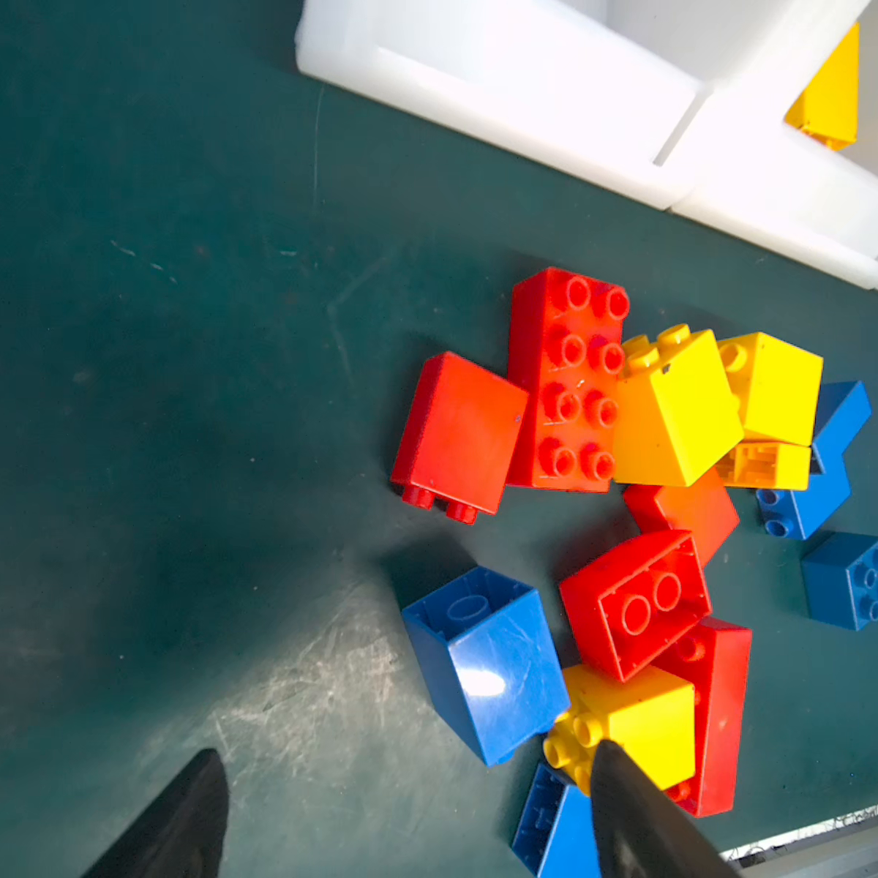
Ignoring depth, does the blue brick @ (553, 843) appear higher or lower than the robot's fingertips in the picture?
lower
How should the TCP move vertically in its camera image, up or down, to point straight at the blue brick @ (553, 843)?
down
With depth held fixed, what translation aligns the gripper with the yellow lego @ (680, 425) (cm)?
9.1 to the right, 2.9 up
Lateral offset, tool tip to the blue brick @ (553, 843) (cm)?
5.3 to the right
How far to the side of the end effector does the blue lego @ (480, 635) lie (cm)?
2.2 to the right
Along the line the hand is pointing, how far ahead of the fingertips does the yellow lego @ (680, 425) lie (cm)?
8.6
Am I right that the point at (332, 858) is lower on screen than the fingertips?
yes
